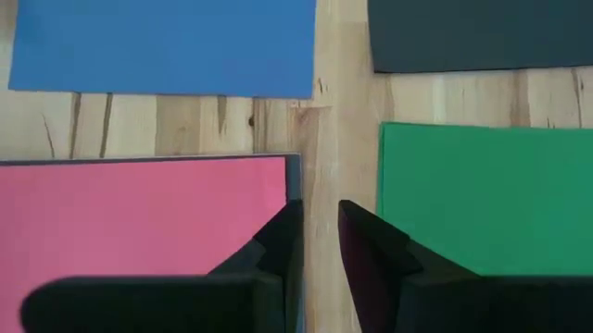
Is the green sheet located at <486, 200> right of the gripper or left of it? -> right
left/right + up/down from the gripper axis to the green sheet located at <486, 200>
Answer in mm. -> 160 millimeters right; 65 millimeters down
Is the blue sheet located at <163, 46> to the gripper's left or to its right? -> left
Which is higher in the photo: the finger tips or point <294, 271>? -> the finger tips
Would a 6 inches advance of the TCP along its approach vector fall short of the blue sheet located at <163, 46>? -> yes
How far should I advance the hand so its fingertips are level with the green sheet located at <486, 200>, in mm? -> 141 millimeters
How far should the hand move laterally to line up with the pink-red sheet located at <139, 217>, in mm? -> 155 millimeters left
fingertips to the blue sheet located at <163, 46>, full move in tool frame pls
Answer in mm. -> 140 millimeters left; 63 millimeters up; 219 millimeters forward
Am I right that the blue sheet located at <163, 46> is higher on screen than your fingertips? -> yes
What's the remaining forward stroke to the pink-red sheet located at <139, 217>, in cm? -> 15 centimeters
